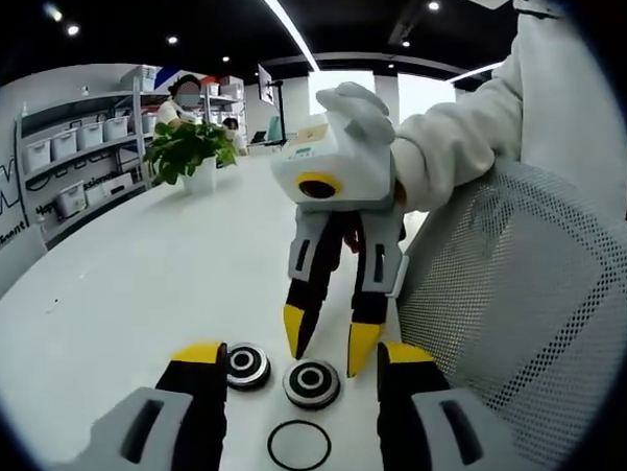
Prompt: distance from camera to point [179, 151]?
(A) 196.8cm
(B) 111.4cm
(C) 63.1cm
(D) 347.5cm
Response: (C) 63.1cm

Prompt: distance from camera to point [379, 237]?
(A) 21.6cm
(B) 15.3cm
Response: (B) 15.3cm

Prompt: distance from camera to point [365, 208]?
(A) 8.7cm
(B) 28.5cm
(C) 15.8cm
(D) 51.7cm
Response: (C) 15.8cm

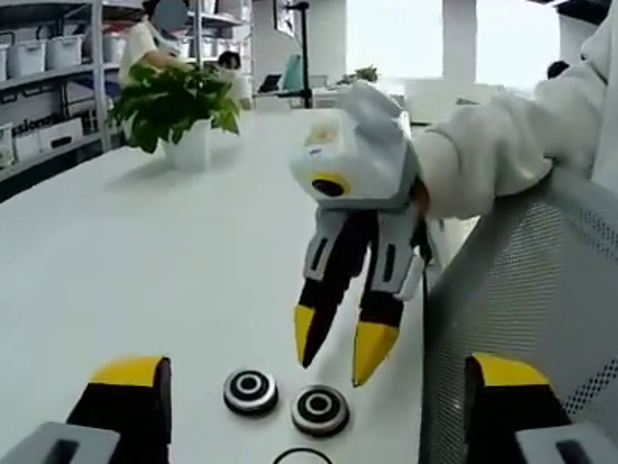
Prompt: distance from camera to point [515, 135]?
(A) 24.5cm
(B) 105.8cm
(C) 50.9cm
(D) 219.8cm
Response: (A) 24.5cm

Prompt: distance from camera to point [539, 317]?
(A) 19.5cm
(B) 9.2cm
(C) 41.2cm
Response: (A) 19.5cm

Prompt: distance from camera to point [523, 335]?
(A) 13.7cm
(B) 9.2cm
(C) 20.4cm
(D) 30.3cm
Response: (C) 20.4cm

